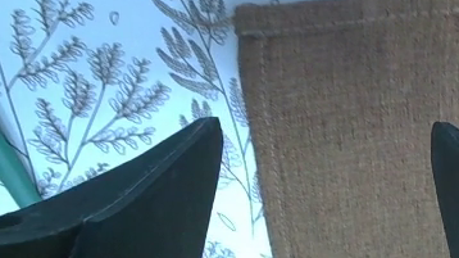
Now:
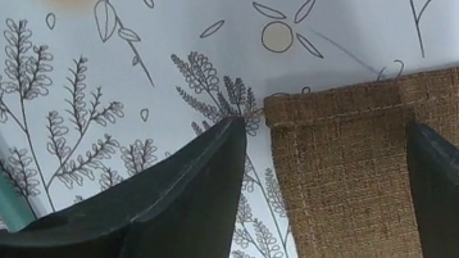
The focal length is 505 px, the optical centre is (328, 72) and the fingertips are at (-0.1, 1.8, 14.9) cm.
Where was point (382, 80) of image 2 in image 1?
out of view
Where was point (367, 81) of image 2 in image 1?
out of view
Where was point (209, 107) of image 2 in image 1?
[179, 13]
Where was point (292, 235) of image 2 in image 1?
[252, 144]
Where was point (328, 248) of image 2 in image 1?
[285, 158]
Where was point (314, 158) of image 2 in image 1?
[278, 69]
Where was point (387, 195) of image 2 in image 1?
[344, 109]
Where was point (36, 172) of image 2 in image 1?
out of view
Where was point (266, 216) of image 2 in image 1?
[227, 124]
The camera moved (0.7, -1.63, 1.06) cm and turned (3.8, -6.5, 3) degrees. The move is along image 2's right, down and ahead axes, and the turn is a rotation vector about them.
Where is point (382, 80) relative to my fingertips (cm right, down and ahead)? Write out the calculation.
Same point in image 1: out of view, so can't triangulate
Estimated depth ≈ 14.6 cm
Right of the camera = (x - centre x) × depth / focal length = (382 - 328) × 14.6 / 505 = 1.6 cm
Down from the camera = (y - centre y) × depth / focal length = (80 - 72) × 14.6 / 505 = 0.2 cm
Offset = (right, down, depth) - fingertips = (1.6, 0.2, 14.6) - (-0.1, 1.8, 14.9) = (1.7, -1.6, -0.3) cm
If I closed now, would that point be between the fingertips? maybe
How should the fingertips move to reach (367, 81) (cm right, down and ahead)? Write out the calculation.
Same point in image 1: out of view, so can't triangulate
Estimated depth ≈ 14.7 cm
Right of the camera = (x - centre x) × depth / focal length = (367 - 328) × 14.7 / 505 = 1.1 cm
Down from the camera = (y - centre y) × depth / focal length = (81 - 72) × 14.7 / 505 = 0.3 cm
Offset = (right, down, depth) - fingertips = (1.1, 0.3, 14.7) - (-0.1, 1.8, 14.9) = (1.2, -1.5, -0.2) cm
If I closed now, would that point be between the fingertips? maybe
